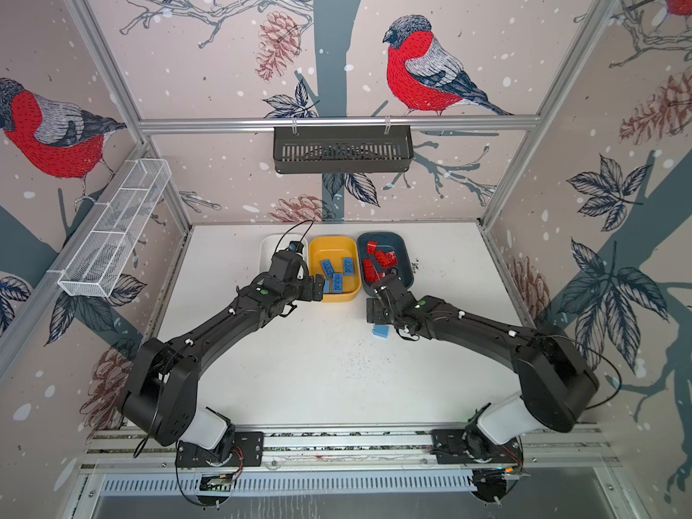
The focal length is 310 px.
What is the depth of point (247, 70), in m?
0.867
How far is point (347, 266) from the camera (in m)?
1.078
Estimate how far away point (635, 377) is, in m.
0.665
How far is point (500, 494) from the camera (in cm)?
68.9
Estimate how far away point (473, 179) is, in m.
1.127
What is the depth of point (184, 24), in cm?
77.6
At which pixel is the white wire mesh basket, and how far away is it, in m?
(92, 271), 0.707 m
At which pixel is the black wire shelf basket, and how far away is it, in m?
(318, 150), 1.081 m
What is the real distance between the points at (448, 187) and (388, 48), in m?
0.536
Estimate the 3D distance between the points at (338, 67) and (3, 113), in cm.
73.9
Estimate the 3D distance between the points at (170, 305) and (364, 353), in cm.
63.1
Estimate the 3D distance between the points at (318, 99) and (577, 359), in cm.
85.5
